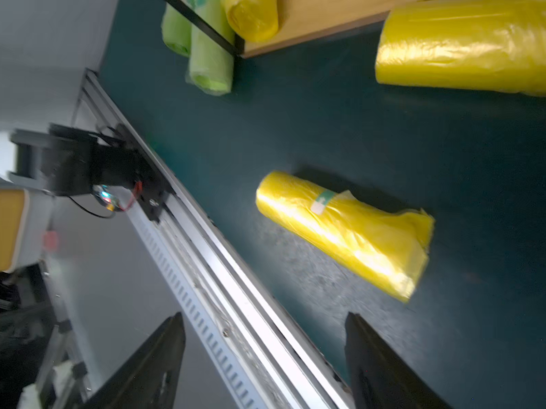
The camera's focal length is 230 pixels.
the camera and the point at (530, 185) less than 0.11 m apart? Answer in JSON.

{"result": false}

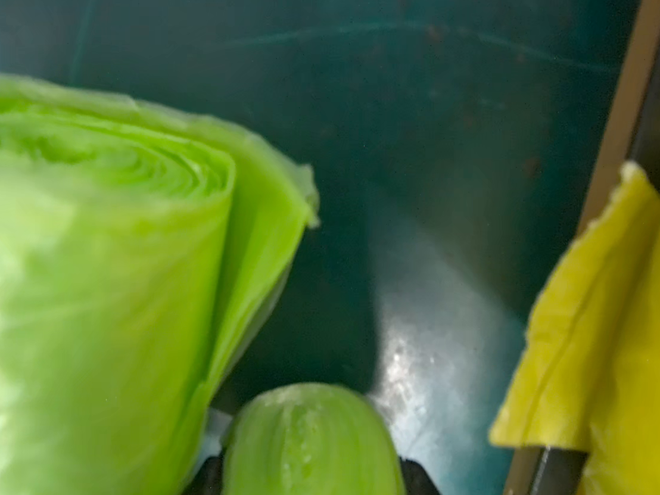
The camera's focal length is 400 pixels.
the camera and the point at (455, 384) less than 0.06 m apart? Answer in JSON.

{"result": false}

